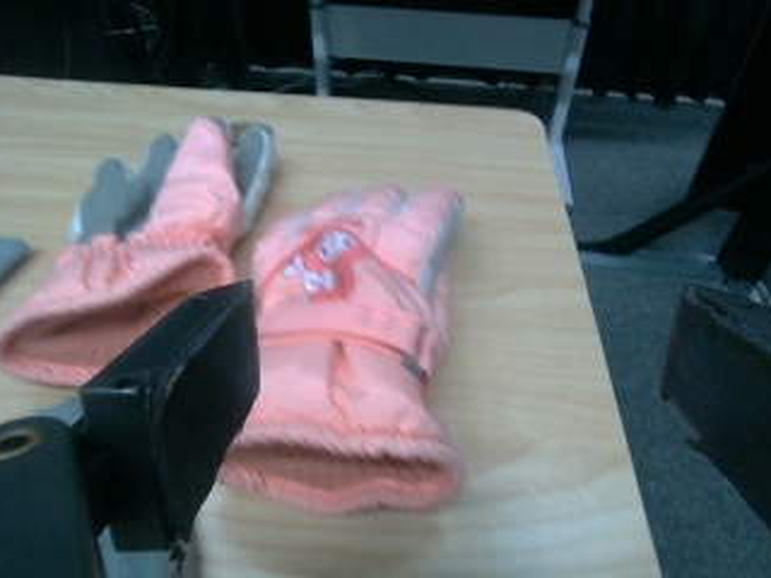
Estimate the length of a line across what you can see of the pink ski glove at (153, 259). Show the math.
Physical size ~ 13.0 cm
Endpoints: (34, 379), (232, 181)
Size in the image = sqrt((232 - 34)**2 + (379 - 181)**2) = 280 px
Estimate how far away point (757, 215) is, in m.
1.146
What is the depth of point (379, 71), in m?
2.089
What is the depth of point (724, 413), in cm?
7.9
